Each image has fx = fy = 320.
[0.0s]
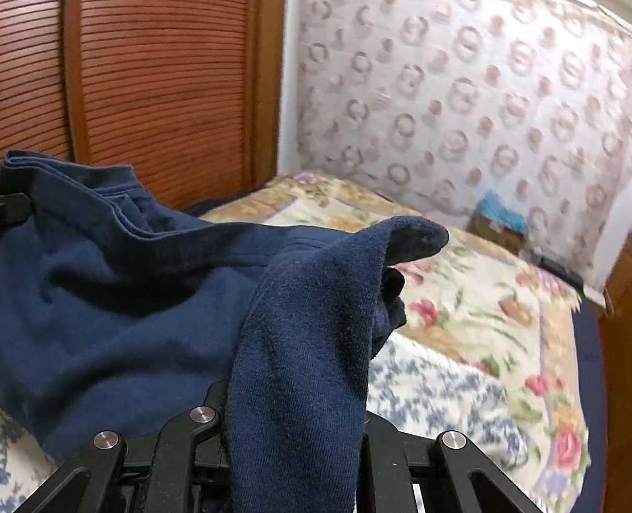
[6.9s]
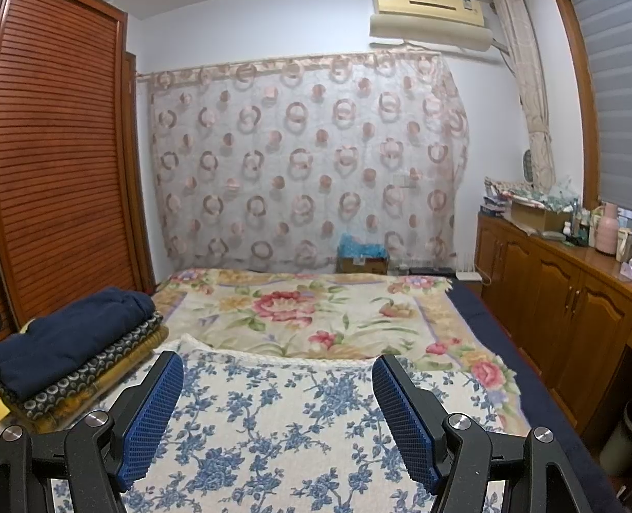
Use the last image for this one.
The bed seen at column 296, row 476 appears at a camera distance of 27.1 centimeters.
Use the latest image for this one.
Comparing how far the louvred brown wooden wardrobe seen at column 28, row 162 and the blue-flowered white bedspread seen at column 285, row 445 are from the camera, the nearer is the blue-flowered white bedspread.
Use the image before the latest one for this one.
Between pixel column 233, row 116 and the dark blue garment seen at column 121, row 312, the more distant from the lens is pixel column 233, row 116.
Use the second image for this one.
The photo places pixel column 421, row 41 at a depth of 175.5 centimeters.
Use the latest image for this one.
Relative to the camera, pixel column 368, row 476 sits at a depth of 26.9 centimeters.
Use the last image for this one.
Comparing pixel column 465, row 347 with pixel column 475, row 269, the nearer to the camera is pixel column 465, row 347.
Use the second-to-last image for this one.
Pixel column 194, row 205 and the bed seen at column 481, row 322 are 101.9 centimeters apart.
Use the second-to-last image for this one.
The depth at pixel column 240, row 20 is 92.7 centimeters.
